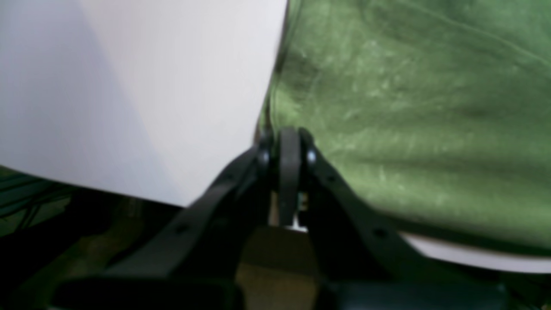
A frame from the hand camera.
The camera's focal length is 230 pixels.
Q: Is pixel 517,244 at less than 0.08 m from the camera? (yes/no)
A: no
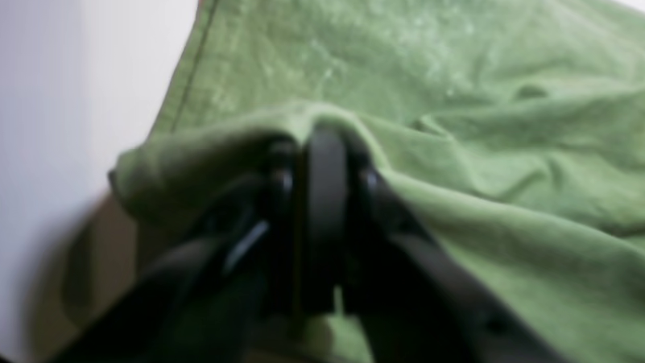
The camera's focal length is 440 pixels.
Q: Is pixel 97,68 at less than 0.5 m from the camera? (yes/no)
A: yes
